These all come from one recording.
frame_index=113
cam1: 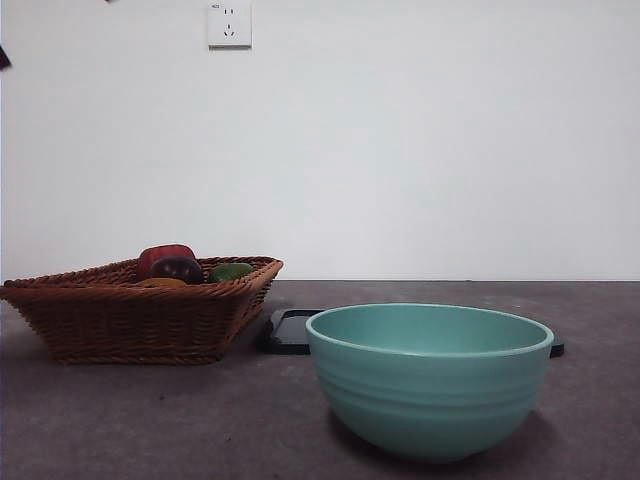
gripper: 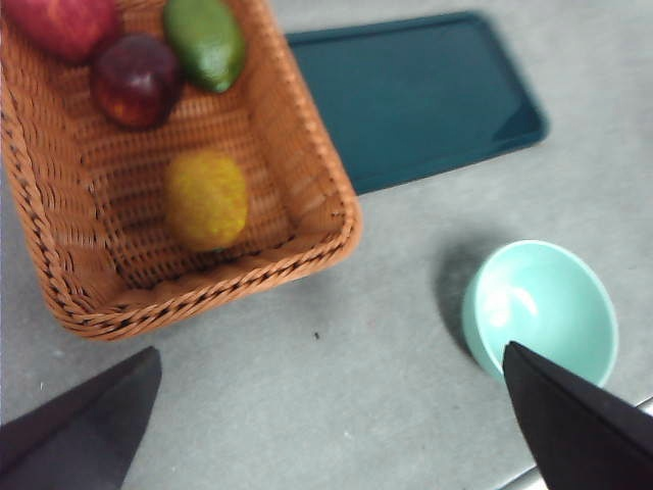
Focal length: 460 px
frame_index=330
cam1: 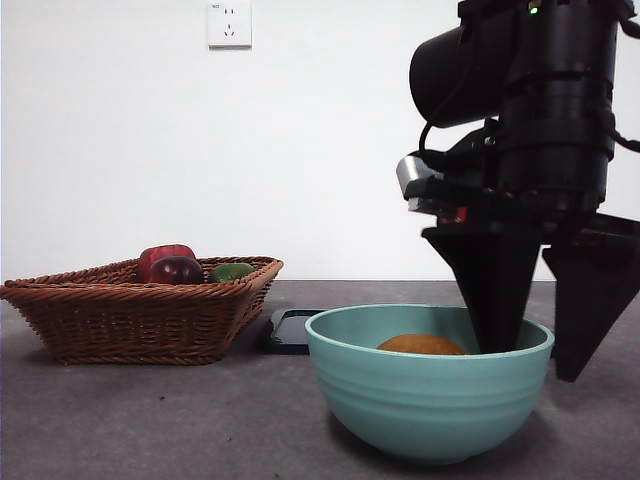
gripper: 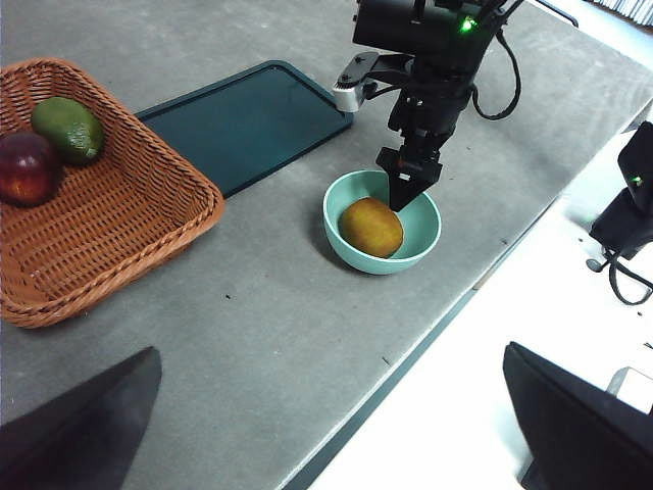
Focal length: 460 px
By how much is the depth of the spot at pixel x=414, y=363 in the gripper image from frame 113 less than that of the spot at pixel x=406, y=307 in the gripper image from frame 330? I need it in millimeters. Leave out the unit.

102

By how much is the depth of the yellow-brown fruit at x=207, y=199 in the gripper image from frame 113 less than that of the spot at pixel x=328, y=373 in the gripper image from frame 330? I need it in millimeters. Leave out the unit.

104

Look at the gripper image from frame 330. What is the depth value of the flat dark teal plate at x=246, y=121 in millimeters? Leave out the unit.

582

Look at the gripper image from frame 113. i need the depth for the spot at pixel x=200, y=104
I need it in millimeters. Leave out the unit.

368

